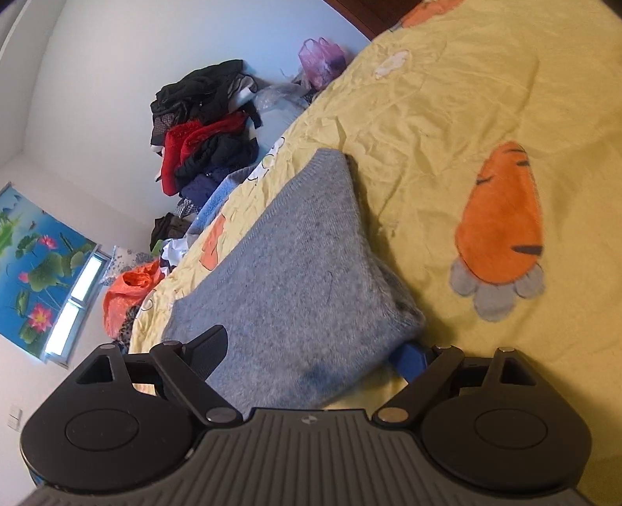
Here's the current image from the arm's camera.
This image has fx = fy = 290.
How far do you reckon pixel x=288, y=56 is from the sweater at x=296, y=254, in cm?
Pixel x=288, y=56 and the sweater at x=296, y=254 sit about 213 cm from each other.
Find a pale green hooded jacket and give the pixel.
I can't see the pale green hooded jacket here.
